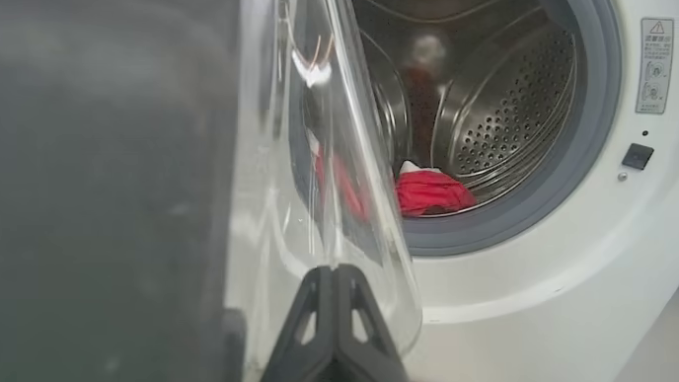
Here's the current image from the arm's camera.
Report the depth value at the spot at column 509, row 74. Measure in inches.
It's about 27.5 inches away.
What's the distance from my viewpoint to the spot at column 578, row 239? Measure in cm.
Depth: 48.1 centimetres.
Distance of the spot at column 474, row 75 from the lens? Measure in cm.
Roughly 71.2 centimetres from the viewpoint.
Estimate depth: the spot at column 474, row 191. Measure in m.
About 0.566 metres from the camera.
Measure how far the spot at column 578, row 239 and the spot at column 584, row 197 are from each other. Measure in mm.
Just about 44 millimetres.
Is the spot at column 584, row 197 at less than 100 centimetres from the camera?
Yes.
